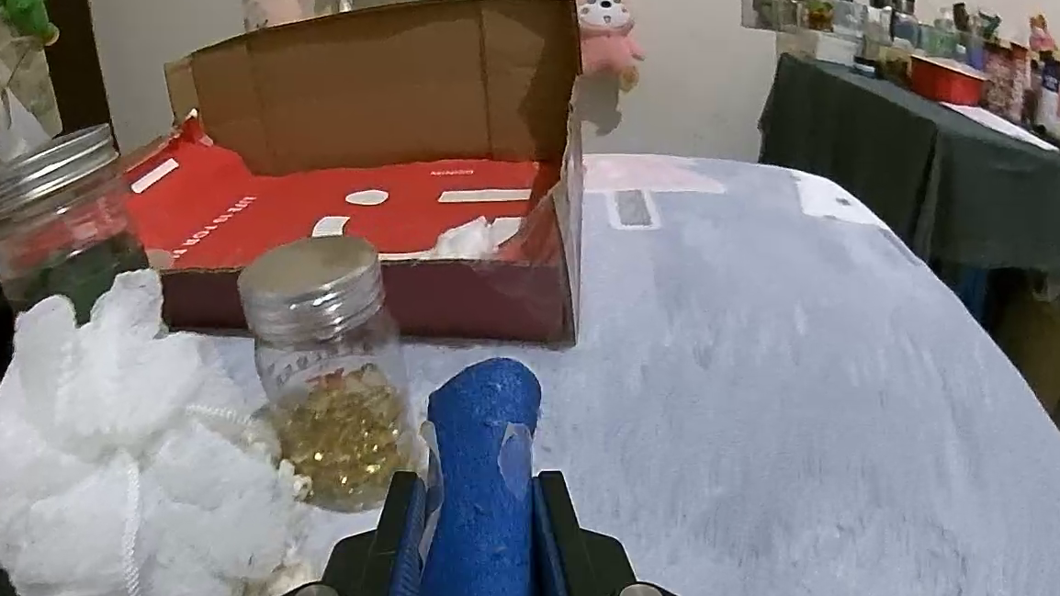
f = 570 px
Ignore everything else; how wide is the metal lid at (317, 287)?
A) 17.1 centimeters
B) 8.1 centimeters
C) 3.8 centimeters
C
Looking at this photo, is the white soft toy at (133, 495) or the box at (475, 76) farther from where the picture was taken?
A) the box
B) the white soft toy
A
